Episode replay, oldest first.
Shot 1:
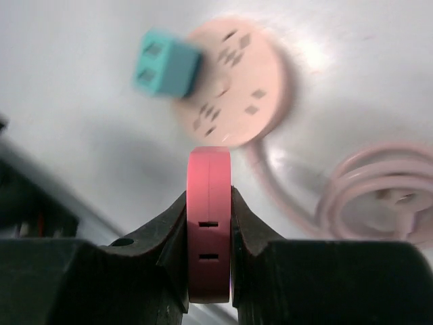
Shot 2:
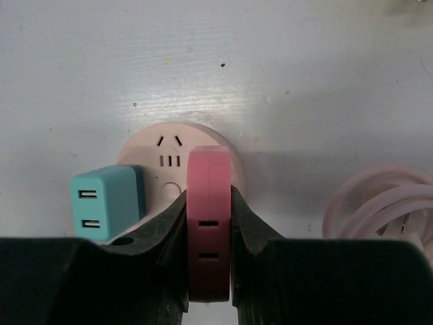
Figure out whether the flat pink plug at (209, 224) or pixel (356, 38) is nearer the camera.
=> the flat pink plug at (209, 224)
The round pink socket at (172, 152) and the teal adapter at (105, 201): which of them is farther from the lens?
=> the round pink socket
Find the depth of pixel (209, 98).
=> 207 millimeters
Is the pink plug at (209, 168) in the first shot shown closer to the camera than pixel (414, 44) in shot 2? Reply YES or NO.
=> YES
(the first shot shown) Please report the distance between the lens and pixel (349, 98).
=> 196 millimeters
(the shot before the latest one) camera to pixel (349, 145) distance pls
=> 201 millimeters
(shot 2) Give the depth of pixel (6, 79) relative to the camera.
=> 244 millimeters
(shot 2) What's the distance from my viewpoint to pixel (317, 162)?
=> 196 millimeters
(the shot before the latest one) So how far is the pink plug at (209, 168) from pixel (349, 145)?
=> 146 millimeters
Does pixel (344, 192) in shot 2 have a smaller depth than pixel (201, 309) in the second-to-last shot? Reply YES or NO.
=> YES
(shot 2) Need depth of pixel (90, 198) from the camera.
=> 154 millimeters
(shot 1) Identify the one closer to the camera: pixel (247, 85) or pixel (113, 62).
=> pixel (247, 85)
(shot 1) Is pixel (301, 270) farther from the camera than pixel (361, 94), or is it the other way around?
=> pixel (361, 94)
